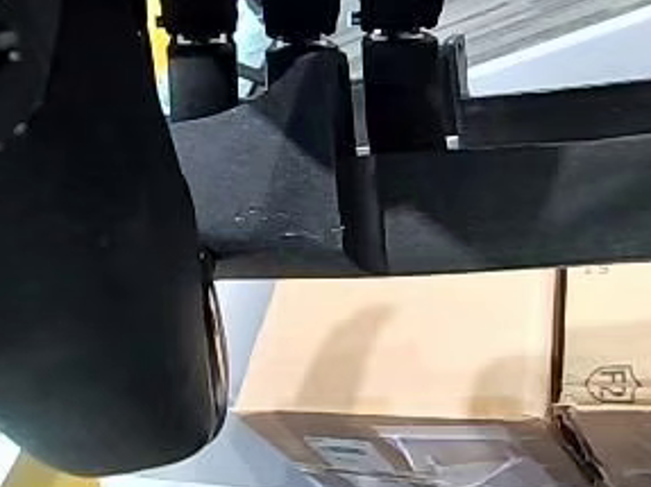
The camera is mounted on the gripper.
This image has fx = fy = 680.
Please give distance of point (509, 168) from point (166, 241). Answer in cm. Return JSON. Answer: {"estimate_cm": 5.9}
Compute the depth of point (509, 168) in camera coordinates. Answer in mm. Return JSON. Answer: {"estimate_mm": 111}
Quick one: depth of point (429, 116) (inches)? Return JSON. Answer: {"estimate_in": 4.5}
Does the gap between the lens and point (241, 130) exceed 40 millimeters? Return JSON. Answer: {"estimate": true}
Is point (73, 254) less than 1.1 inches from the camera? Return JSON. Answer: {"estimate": false}
